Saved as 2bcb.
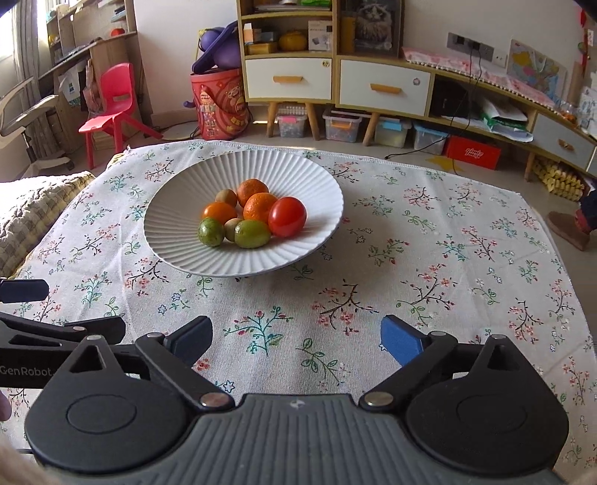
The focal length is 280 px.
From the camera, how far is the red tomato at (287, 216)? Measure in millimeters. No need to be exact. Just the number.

242

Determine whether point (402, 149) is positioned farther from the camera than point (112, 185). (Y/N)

Y

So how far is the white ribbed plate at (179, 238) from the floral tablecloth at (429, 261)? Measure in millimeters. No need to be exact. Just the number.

253

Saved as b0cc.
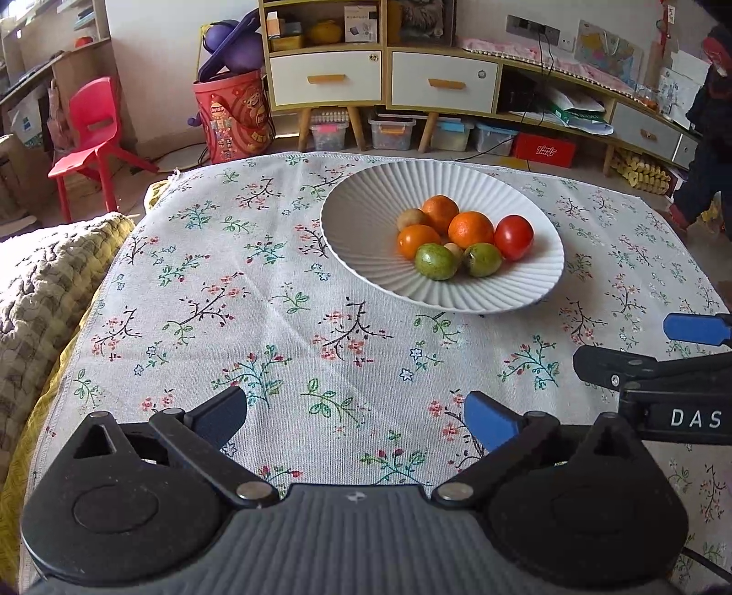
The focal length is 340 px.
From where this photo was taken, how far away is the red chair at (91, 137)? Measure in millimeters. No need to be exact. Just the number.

880

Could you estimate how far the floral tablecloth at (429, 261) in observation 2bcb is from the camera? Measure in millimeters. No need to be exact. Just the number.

266

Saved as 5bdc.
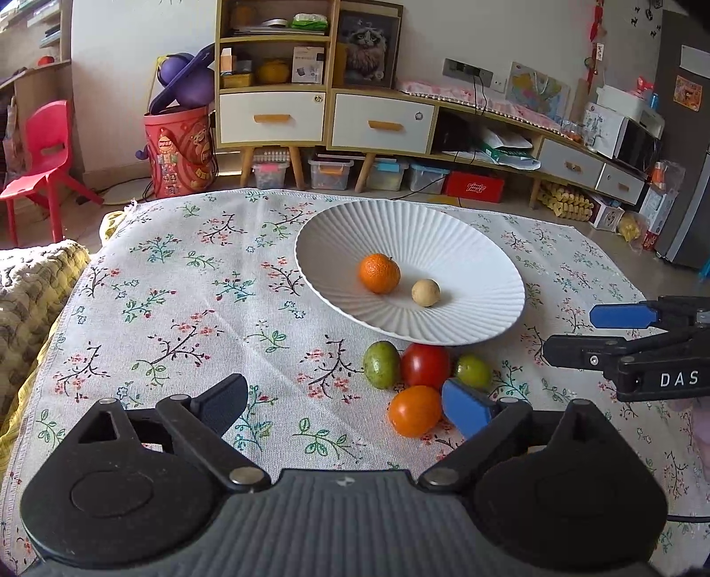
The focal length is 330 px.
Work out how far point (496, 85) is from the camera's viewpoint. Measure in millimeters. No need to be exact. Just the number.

1147

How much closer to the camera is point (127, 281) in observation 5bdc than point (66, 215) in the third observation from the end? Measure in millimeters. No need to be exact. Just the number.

60

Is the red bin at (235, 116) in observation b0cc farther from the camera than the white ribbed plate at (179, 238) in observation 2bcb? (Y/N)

Y

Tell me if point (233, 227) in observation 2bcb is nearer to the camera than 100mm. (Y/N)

N

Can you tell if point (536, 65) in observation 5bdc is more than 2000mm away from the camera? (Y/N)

N

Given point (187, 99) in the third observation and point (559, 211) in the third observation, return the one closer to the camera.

point (187, 99) in the third observation

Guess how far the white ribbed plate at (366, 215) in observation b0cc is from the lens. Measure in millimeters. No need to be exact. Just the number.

292

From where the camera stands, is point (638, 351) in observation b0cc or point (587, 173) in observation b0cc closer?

point (638, 351) in observation b0cc

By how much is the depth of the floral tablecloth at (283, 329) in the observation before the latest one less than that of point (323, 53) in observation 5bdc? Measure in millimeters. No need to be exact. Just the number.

655

